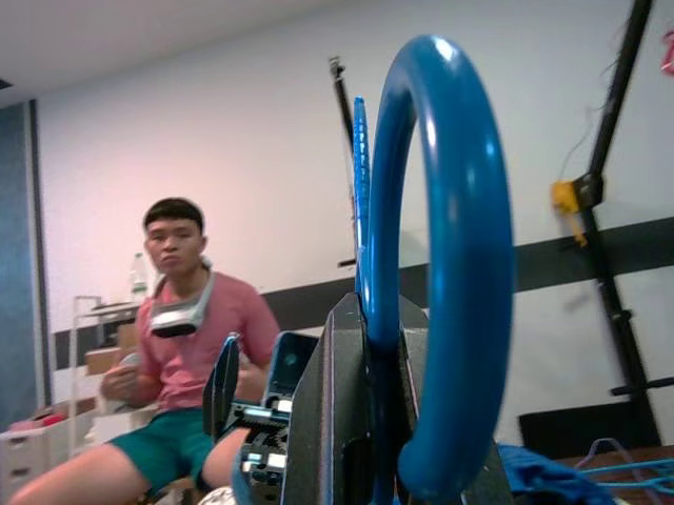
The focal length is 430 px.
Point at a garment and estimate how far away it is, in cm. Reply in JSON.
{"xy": [170, 449], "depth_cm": 96.4}
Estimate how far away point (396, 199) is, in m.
0.070
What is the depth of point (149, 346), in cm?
124.1
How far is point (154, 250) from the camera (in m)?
1.192
